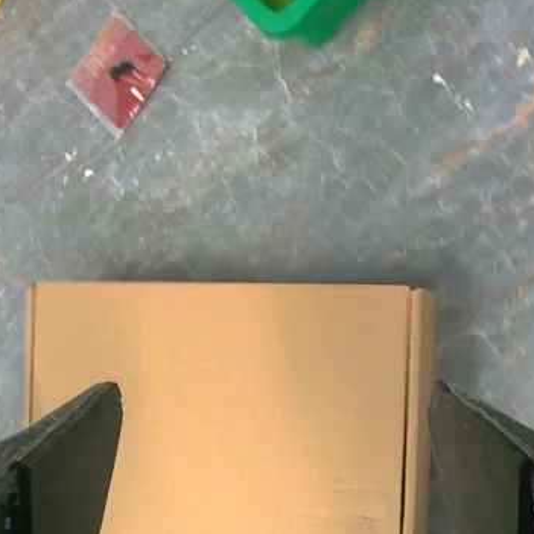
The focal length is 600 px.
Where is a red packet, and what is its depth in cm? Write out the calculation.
Position in the image: (120, 70)
Edges: (91, 110), (142, 40)
Size in the image = √((142 - 91)² + (110 - 40)²) = 87 px
True size ≈ 6.5 cm
Distance = focal length × true size / size in the image = 600 × 6.5 / 87 = 44.8 cm
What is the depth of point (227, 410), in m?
0.34
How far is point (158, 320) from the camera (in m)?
0.35
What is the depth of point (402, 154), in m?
0.36
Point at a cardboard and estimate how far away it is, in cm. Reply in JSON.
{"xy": [273, 478], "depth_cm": 32.7}
